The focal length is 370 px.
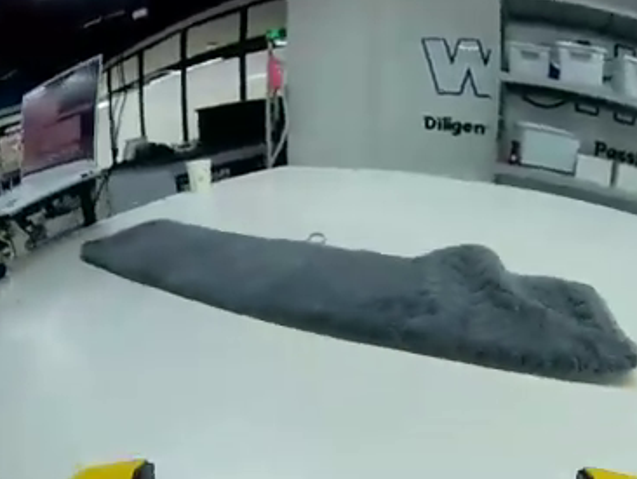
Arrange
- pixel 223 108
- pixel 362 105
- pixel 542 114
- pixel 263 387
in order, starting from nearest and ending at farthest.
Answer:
1. pixel 263 387
2. pixel 542 114
3. pixel 362 105
4. pixel 223 108

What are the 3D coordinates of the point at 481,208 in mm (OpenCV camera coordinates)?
(329, -73, 701)

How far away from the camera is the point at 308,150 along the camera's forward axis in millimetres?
3062

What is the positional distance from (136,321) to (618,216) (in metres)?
1.041

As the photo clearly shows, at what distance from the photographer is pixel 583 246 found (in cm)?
49.1

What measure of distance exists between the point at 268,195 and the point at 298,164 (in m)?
2.357

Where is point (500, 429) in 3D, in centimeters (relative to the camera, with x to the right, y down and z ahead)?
(10.8, 11.0, 17.7)

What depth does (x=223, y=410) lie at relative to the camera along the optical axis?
0.211 m

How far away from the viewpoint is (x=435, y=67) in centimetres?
248.1

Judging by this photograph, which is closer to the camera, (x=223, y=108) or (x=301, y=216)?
(x=301, y=216)

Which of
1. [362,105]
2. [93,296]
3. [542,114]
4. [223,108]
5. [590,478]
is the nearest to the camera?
[590,478]

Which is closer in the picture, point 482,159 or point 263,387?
point 263,387

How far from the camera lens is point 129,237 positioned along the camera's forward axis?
0.579 meters

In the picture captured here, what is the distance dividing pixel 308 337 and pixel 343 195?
1.786 ft

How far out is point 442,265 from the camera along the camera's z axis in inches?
14.32

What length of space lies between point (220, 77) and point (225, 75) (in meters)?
0.089

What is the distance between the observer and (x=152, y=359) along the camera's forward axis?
0.266 meters

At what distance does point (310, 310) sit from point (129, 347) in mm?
167

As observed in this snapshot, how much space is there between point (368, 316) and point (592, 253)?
42.0 cm

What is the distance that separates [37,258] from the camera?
576mm

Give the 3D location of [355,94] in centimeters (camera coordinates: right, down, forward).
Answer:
(27.4, -116.8, 278.3)

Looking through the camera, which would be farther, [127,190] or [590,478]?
[127,190]

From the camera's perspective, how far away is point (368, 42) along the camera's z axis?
2.614 m
